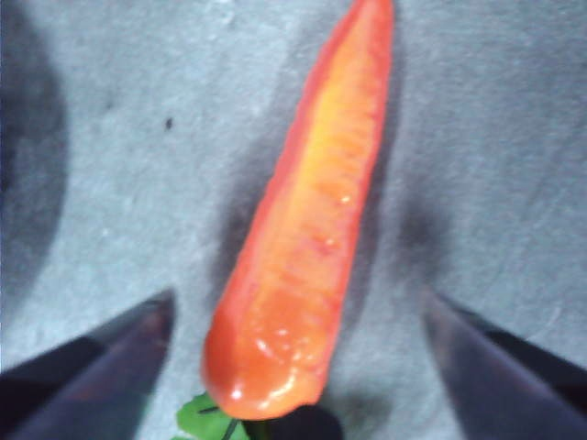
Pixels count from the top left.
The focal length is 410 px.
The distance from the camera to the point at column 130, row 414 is 10 centimetres.
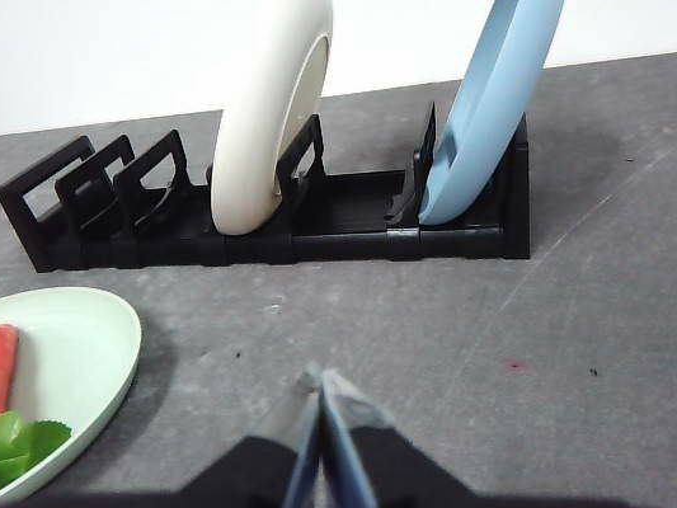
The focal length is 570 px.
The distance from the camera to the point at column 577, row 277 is 35 centimetres.
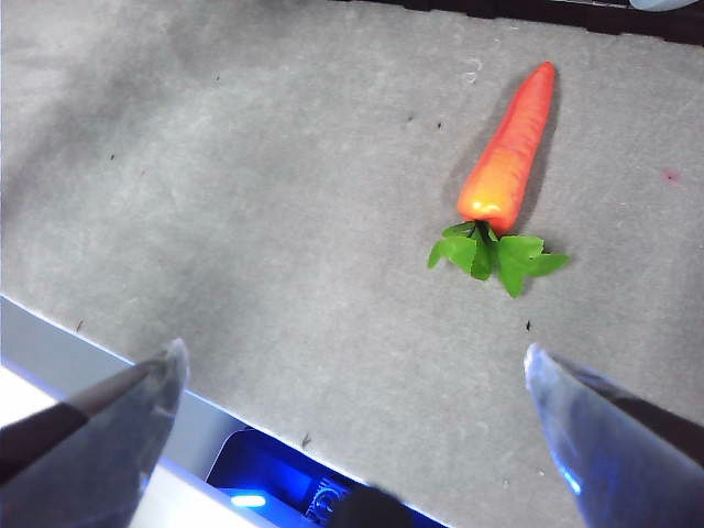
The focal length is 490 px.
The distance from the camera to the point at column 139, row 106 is 47 centimetres.
